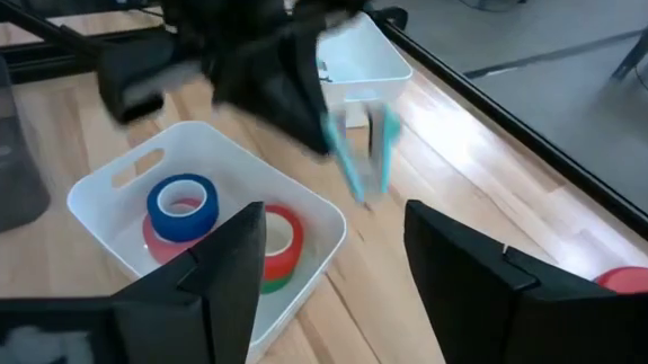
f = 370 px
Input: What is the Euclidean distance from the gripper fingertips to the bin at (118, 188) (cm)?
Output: about 28.3 cm
